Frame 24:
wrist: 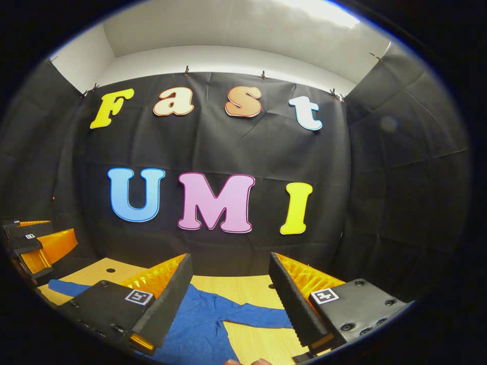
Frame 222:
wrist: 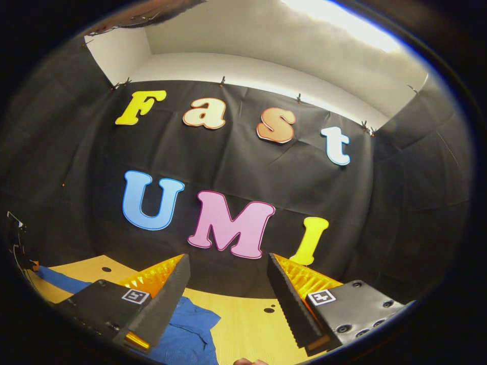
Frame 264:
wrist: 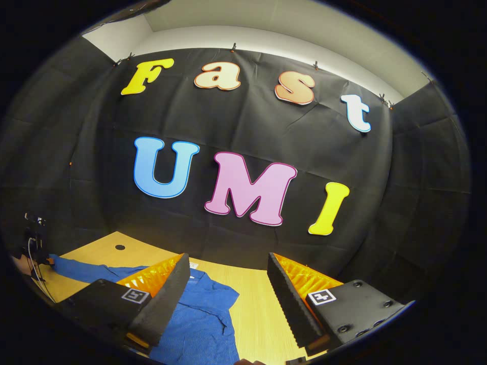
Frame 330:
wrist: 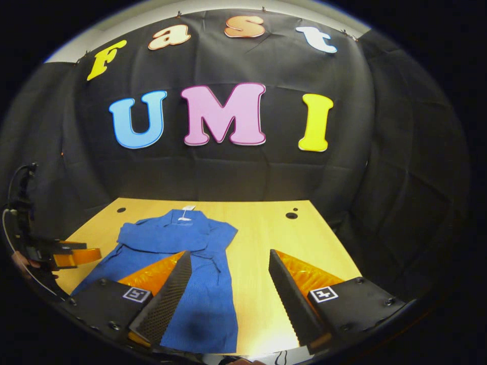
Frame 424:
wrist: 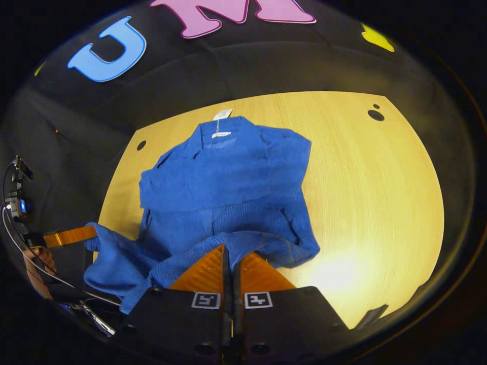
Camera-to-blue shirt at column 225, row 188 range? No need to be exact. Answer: Close to 32 centimetres.
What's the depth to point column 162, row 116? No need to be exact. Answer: Somewhere near 57 centimetres.
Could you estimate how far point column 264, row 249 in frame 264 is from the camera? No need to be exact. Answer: Roughly 75 centimetres from the viewpoint.
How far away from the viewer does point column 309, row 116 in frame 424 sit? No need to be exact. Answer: The camera is 39 centimetres from point column 309, row 116 in frame 424.
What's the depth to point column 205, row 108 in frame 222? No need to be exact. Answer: Roughly 85 centimetres.
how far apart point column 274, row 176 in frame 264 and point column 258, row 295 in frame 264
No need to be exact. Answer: It's about 61 centimetres.
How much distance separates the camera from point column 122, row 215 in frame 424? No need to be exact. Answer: About 40 centimetres.
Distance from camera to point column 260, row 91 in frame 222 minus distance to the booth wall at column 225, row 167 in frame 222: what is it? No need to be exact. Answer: Point column 260, row 91 in frame 222 is 19 centimetres farther back.
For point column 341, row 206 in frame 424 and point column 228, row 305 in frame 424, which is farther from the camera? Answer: Point column 341, row 206 in frame 424, I'd say.
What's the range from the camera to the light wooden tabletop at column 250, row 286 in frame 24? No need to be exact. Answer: 66 centimetres, roughly.
